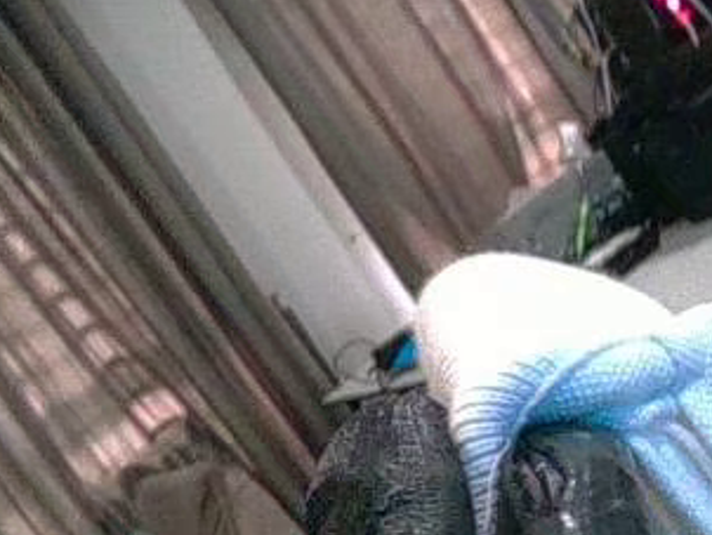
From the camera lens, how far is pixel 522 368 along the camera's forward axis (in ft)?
0.278

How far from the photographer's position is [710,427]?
3.63 inches

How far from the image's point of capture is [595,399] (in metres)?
0.086

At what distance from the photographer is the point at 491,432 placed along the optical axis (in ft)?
0.266

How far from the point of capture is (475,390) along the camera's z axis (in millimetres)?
84

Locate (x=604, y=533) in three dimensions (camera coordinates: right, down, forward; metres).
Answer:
(0.018, 0.019, 0.067)

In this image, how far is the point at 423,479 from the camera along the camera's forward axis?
0.250ft

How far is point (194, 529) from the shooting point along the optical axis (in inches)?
50.68

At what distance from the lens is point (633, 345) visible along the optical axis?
0.090m

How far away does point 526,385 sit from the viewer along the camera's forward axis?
0.275 feet
